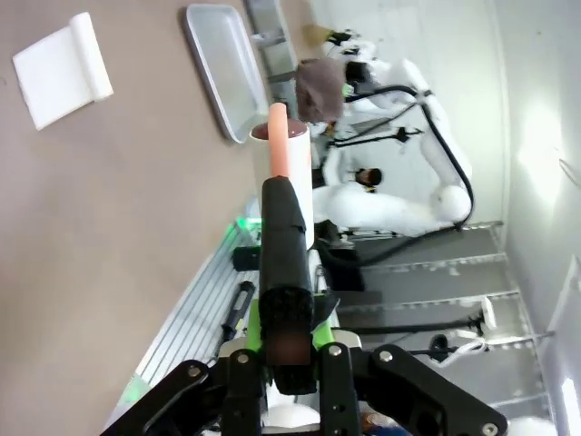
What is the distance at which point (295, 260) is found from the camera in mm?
127

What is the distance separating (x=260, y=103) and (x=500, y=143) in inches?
150.06

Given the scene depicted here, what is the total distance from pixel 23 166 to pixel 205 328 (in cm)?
65.0

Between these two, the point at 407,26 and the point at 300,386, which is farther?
the point at 407,26

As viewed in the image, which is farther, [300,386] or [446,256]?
[446,256]

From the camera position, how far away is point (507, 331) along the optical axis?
8.972ft

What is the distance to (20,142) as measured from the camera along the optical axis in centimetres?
27.3

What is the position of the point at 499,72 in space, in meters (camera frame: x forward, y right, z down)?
(3.050, 2.421, -1.934)

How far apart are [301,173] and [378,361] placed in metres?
0.140

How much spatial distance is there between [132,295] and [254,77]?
0.748m

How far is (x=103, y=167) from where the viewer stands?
40.6 centimetres

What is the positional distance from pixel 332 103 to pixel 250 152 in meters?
0.275

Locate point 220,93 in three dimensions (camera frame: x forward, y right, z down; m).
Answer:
(0.737, -0.187, -0.345)

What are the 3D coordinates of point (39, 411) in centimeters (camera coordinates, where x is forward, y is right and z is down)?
(25.4, -29.8, 20.5)

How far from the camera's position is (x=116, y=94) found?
42.5 cm

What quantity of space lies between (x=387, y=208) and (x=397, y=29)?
3279mm

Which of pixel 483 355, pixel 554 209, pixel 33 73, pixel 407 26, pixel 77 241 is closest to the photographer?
pixel 33 73

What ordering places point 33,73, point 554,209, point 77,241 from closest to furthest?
1. point 33,73
2. point 77,241
3. point 554,209

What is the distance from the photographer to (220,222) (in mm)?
702

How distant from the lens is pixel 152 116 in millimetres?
505

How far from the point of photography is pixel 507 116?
3286 mm

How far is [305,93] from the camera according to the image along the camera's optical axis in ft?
2.266

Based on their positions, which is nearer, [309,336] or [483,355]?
[309,336]
